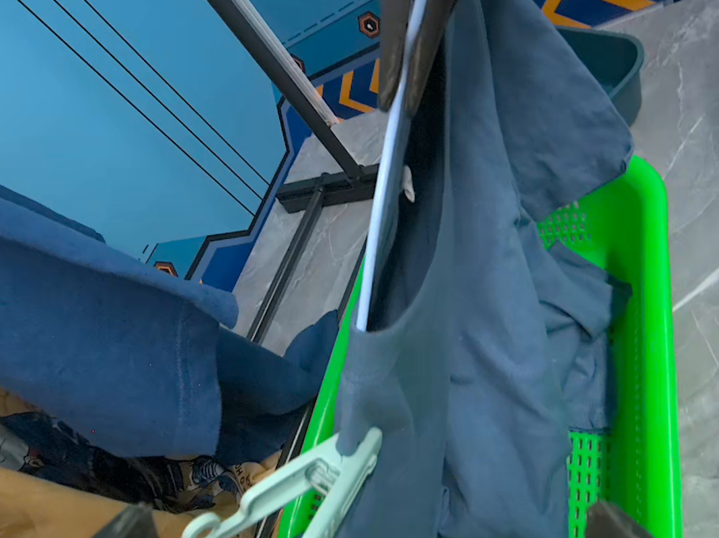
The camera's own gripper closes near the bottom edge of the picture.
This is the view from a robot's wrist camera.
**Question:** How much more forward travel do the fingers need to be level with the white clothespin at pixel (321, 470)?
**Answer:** Approx. 6 centimeters.

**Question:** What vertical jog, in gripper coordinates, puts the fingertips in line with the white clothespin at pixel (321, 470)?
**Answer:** Move the gripper 5 centimeters down.

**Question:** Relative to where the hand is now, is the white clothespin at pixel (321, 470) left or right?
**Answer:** I'm going with left.

